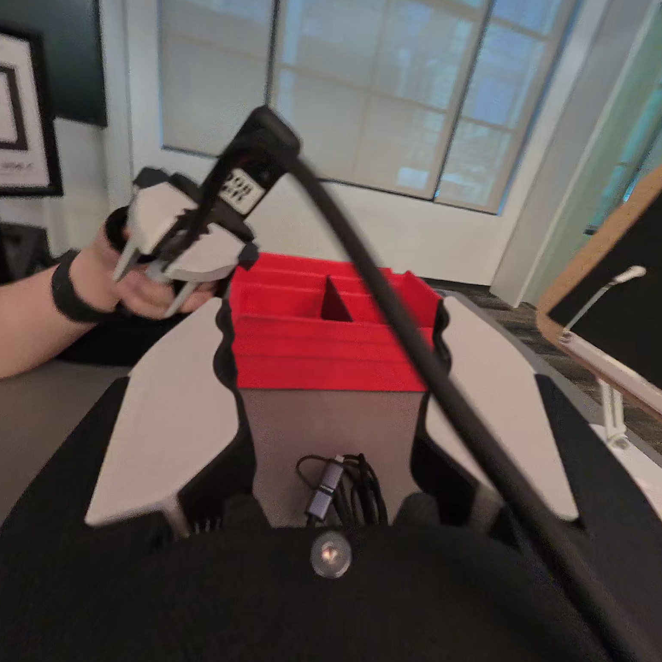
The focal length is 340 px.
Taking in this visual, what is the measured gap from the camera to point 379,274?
6.8 cm

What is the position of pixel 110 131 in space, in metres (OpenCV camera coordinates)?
(-1.397, -1.292, 2.143)

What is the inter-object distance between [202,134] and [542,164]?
2909 millimetres

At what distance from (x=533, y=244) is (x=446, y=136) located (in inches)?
49.20

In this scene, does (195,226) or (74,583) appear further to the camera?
(195,226)

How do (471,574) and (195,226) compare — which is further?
(195,226)

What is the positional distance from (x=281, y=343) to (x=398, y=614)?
12.84 inches

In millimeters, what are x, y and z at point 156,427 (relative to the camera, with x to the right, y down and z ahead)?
(-37, 20, 76)

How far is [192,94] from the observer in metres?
2.33

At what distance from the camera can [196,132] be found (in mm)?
2436

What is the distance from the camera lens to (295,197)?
2.75m

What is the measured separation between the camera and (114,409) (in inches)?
3.18

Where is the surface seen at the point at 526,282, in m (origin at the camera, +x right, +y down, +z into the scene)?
(1.820, -0.482, 3.150)

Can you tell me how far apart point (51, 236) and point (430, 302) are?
8.754 feet

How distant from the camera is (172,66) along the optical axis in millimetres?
2229

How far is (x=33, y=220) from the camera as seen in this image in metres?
2.27

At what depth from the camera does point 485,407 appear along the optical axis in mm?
80

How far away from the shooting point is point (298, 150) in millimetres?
259

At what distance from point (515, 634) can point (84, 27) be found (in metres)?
1.54

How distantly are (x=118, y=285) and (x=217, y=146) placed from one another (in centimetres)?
271.2
